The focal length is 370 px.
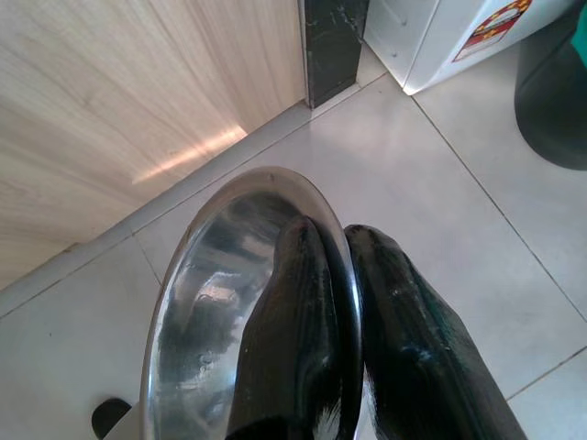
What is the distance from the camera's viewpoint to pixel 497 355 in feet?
2.029

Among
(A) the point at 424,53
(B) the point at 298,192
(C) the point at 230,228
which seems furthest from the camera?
(A) the point at 424,53

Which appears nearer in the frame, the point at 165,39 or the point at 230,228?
the point at 230,228

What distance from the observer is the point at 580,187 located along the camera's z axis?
2.128 feet

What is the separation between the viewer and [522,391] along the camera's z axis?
1.990 feet

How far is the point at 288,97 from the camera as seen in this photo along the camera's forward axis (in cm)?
65.6

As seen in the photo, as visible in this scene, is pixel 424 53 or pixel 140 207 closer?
pixel 424 53

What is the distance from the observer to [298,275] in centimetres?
7.0

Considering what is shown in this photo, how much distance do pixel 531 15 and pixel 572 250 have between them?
394 millimetres

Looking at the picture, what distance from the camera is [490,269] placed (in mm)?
641

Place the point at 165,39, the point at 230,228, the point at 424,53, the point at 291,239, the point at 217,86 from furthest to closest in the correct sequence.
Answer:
the point at 424,53
the point at 217,86
the point at 165,39
the point at 230,228
the point at 291,239

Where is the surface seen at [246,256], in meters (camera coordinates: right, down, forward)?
(-0.021, 0.017, 0.162)

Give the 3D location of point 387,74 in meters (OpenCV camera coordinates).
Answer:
(0.179, -0.272, 0.696)

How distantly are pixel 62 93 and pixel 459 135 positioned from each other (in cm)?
62.2

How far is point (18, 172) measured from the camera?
1.392 feet

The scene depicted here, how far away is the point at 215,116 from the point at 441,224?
1.412 feet

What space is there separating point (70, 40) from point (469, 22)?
450 mm

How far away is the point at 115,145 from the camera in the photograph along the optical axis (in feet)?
1.586

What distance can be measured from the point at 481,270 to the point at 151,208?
0.607 meters

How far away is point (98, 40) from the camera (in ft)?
1.111

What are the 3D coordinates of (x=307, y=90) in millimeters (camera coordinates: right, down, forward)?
(25, -222, 640)

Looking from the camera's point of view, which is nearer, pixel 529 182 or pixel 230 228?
pixel 230 228

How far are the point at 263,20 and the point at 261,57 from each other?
2.51 inches
